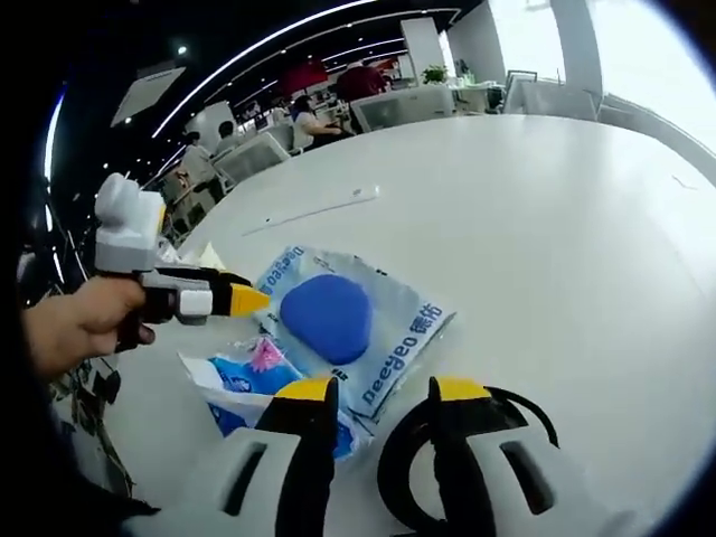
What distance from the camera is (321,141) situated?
7.228ft

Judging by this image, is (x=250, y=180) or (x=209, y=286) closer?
(x=209, y=286)

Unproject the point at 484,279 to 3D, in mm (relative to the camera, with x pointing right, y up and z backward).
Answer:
(107, -5, -219)

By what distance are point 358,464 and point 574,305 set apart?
229 millimetres

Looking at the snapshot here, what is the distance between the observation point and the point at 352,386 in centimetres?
16.3

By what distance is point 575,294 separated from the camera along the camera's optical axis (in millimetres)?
171

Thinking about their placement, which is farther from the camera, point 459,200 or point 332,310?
point 459,200

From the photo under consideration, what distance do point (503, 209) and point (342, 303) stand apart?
0.25m

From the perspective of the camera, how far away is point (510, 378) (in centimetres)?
14.7

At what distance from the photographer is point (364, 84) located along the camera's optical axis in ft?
6.31

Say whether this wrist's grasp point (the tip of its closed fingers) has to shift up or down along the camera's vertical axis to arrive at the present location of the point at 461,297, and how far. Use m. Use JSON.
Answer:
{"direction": "up", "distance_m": 0.034}

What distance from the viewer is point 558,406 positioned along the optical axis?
116mm

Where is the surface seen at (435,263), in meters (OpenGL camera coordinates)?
(0.063, 0.011, -0.252)

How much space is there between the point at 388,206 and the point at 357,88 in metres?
2.47

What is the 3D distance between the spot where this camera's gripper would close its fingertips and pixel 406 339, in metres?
0.05

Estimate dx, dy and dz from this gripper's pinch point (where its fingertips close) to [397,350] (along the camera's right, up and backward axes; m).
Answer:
(0.004, -0.002, -0.043)

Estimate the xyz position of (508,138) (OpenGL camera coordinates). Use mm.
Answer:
(355, 367, -492)

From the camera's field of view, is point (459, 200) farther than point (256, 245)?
No

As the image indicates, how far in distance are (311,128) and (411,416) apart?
268.0cm

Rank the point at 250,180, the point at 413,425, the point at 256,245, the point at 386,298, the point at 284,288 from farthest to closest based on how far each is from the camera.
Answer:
the point at 250,180 → the point at 256,245 → the point at 284,288 → the point at 386,298 → the point at 413,425

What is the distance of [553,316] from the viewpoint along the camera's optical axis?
16.7cm

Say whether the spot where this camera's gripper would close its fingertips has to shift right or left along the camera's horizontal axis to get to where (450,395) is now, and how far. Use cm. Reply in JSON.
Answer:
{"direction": "right", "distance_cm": 1.8}

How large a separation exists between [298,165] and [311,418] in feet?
2.91

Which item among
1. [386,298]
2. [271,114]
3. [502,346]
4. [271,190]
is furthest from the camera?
[271,114]

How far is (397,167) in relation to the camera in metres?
0.48

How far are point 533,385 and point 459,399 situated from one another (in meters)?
0.11

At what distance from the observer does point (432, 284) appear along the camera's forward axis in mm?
234
